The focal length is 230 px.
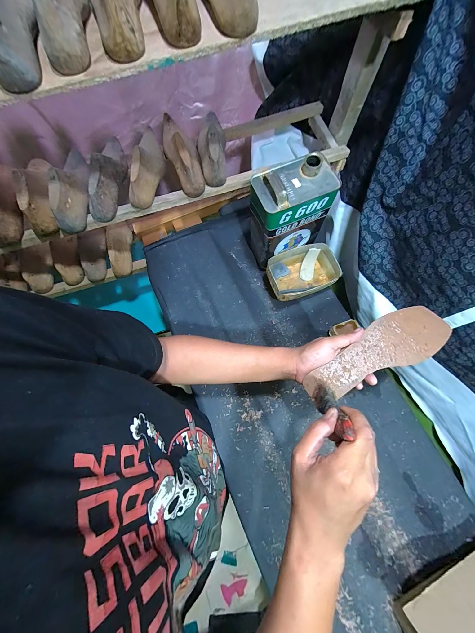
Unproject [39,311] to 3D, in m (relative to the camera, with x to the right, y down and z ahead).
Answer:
(-0.176, -0.005, 0.203)

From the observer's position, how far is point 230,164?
972 millimetres

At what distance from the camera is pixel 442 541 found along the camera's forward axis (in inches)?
18.64

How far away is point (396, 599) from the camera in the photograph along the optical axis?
439 mm

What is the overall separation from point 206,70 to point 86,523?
43.00 inches

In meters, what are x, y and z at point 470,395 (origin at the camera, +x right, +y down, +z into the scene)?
(0.648, 0.220, 0.632)

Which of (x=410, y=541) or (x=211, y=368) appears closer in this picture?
(x=211, y=368)

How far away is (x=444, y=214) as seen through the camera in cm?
46.8

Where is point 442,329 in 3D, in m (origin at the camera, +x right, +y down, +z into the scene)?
(0.334, 0.021, 0.370)

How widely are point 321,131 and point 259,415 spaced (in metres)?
0.77

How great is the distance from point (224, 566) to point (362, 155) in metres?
1.76

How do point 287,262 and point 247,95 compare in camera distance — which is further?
point 247,95

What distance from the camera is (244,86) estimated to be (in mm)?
751

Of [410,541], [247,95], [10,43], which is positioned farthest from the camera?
[247,95]

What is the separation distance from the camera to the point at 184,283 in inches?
26.11

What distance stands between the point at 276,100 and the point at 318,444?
92.4 centimetres

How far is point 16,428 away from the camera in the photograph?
6.07 inches

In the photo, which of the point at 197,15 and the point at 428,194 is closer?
the point at 197,15

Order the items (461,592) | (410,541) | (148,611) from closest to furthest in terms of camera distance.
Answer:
(148,611), (461,592), (410,541)

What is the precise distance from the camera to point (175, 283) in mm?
665

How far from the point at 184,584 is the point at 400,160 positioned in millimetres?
806

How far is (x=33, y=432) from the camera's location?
0.16 meters

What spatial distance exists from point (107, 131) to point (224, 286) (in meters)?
0.65
